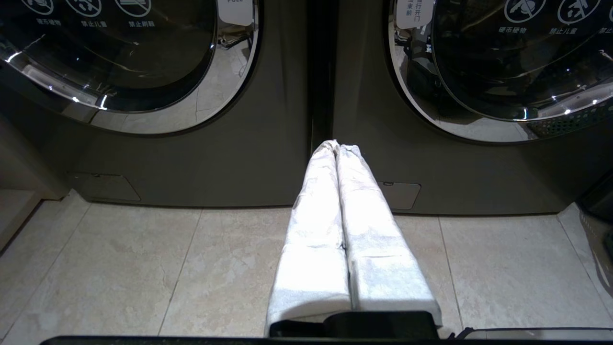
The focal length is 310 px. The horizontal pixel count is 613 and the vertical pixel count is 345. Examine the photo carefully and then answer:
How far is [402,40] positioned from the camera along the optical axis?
0.494 m

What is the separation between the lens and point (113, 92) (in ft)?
2.015

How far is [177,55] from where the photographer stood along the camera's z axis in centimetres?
55.4

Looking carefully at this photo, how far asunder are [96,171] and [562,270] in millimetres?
1220

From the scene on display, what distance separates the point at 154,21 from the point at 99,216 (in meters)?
0.684

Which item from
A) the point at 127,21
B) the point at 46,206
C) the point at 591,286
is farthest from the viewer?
the point at 46,206

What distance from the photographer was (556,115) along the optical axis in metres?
0.572

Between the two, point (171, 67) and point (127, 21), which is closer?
point (127, 21)

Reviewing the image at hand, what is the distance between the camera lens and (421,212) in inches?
34.11

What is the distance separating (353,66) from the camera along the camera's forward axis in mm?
549

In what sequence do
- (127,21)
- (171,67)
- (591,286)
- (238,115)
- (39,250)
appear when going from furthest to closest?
(39,250), (591,286), (238,115), (171,67), (127,21)

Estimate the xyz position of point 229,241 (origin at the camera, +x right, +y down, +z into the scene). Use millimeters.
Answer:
(-208, 183, 864)

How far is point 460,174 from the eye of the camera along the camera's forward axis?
73.2cm

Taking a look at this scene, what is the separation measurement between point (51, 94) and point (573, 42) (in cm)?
92.6

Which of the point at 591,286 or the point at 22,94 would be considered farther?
the point at 591,286

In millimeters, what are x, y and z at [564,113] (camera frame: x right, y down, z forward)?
(483, -114, 569)

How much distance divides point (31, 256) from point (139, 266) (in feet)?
1.062

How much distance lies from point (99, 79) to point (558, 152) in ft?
3.144

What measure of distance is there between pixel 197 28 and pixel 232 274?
1.889ft

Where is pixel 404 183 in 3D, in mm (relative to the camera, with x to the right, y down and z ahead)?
(249, 20, 771)

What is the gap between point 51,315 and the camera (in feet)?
2.493

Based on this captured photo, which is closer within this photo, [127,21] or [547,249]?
[127,21]

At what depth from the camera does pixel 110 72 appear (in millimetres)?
587
